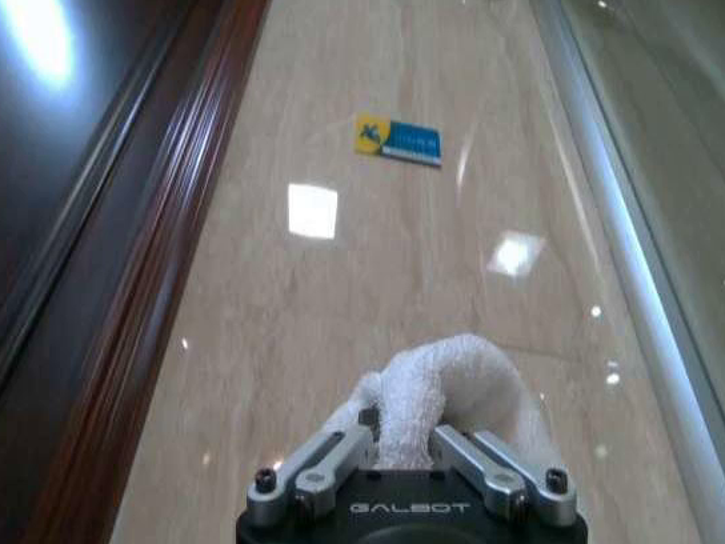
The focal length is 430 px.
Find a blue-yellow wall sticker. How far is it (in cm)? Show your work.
Pixel: (385, 138)
Opposite edges: (356, 132), (440, 147)
Size in the image = √((440 − 356)² + (147 − 132)²) = 85 px
Actual size ≈ 12.1 cm
Depth = focal length × actual size / size in the image = 430 × 12.1 / 85 = 61.2 cm
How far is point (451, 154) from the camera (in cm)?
62.2
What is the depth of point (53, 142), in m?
0.63
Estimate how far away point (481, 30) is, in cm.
80.7
